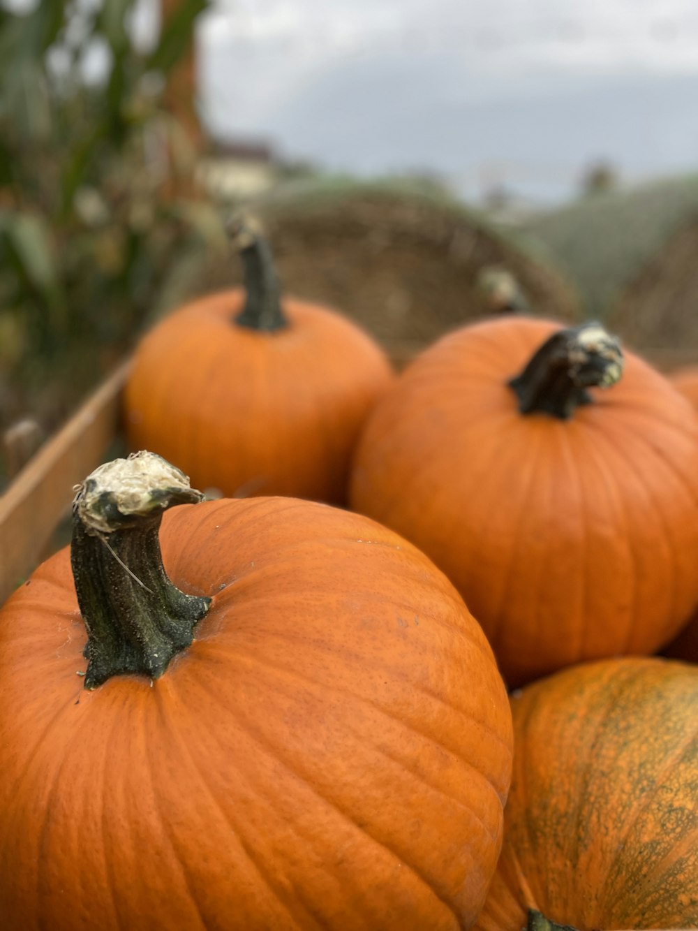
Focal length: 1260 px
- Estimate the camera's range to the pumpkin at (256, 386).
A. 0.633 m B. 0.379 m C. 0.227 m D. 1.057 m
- D
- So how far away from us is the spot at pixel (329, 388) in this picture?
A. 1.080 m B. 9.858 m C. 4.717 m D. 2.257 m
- A
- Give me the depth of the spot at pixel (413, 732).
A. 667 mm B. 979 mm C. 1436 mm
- A
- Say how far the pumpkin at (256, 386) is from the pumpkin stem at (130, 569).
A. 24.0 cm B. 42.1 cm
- B
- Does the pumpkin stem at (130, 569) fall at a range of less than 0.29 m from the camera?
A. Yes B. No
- B
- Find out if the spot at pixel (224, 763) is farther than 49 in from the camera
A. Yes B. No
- B
